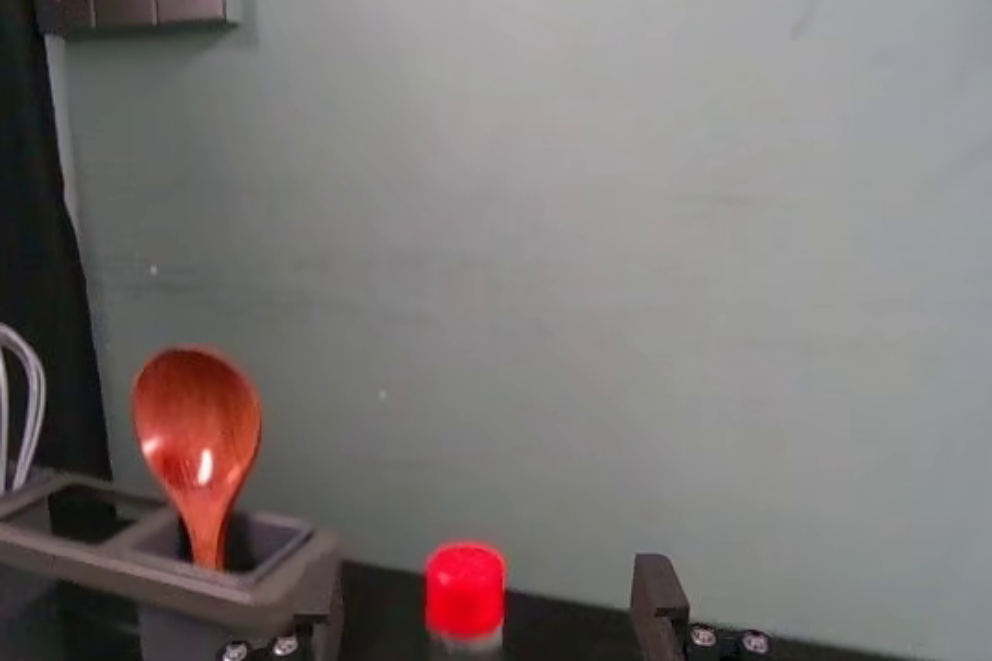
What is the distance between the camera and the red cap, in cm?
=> approximately 26.2cm
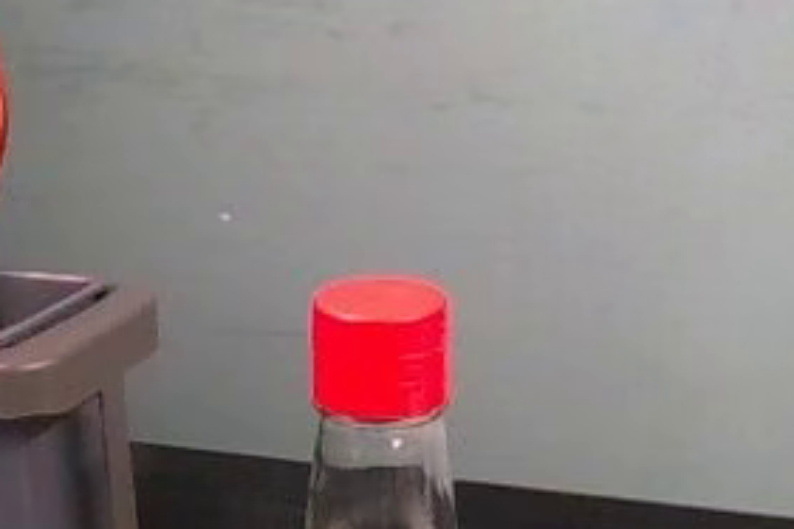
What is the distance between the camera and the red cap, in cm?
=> approximately 21.8cm
